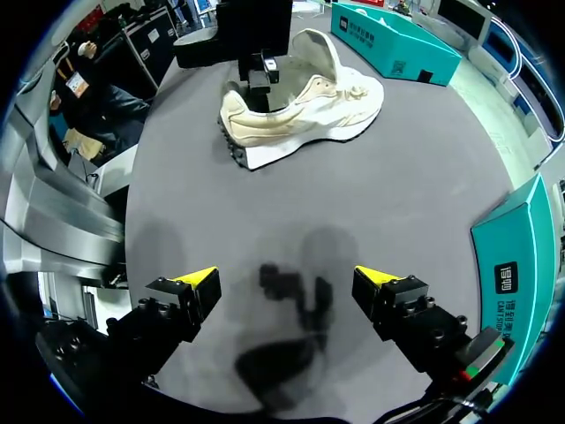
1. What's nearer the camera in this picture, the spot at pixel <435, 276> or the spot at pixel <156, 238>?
the spot at pixel <435, 276>
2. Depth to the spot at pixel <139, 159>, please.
304mm
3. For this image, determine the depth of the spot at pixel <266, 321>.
198mm
